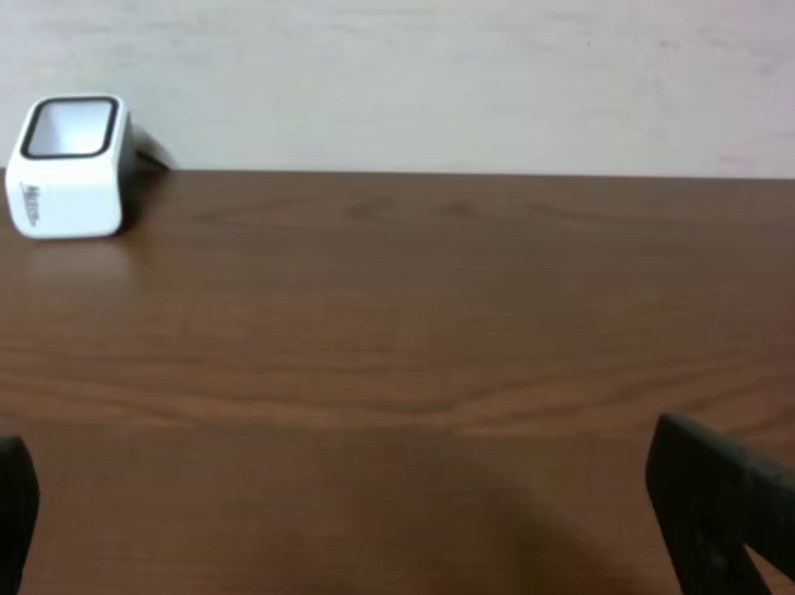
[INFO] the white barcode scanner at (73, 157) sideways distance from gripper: left 0.205 meters
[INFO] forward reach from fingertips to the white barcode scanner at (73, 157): 0.391 meters
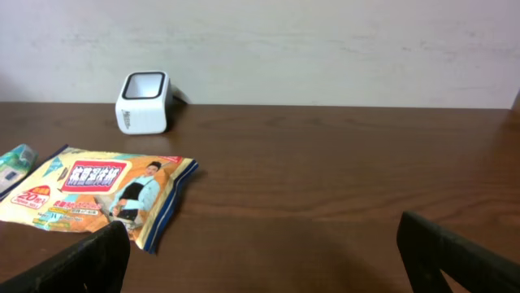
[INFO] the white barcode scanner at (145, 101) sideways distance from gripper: left 0.204 meters
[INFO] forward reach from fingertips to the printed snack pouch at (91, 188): 0.187 meters
